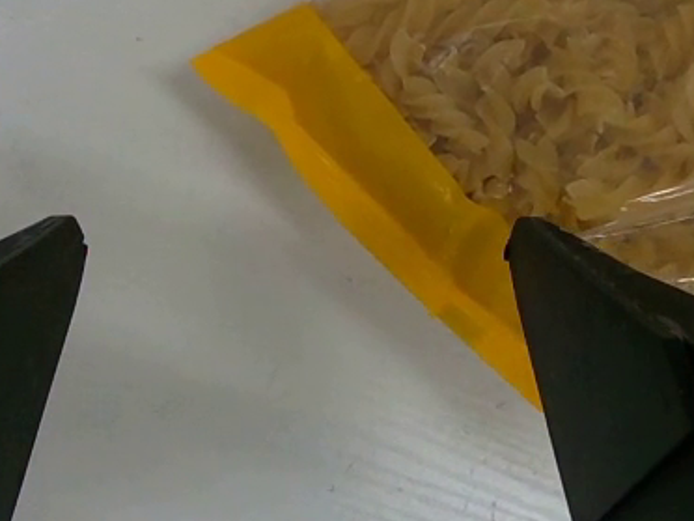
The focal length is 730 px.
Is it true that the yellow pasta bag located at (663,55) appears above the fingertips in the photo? Yes.
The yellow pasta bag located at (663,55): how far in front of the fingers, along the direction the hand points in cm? 4 cm ahead.
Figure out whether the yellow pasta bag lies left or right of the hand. Right, as far as I can tell.
